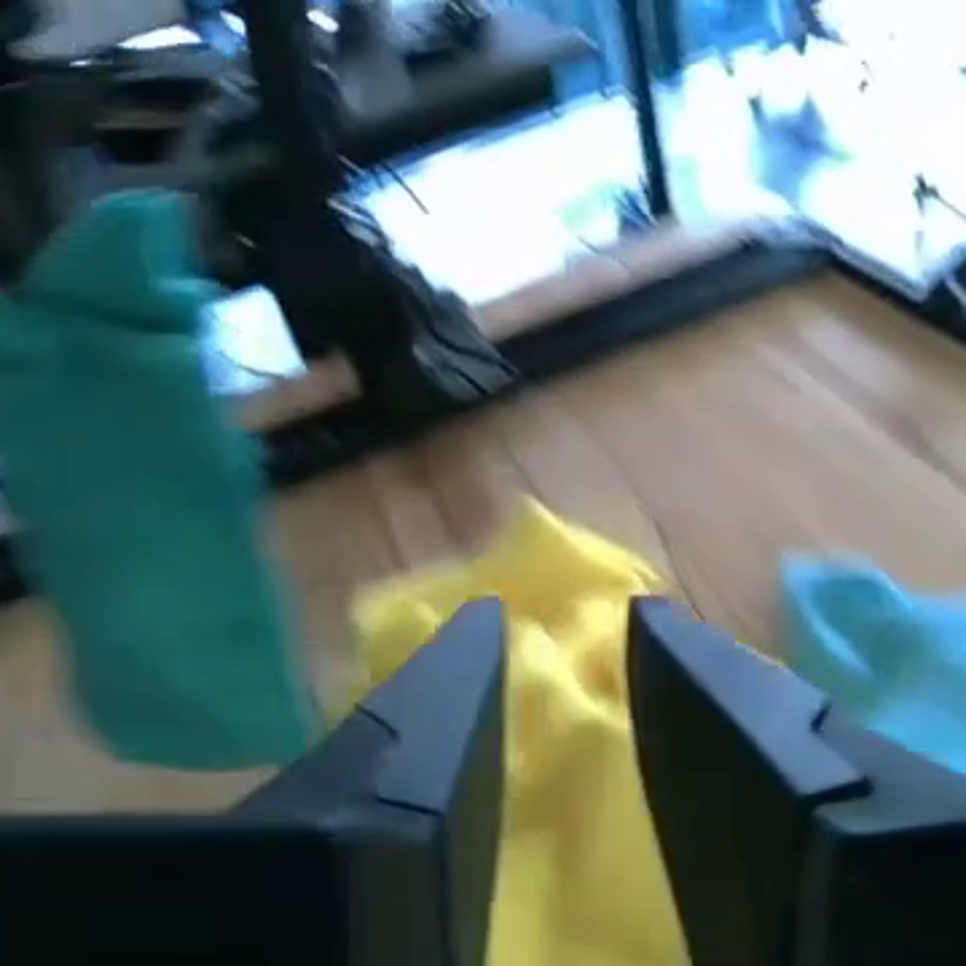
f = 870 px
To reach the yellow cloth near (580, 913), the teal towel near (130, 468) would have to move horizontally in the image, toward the right.
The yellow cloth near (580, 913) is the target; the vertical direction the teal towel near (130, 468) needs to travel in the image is down.
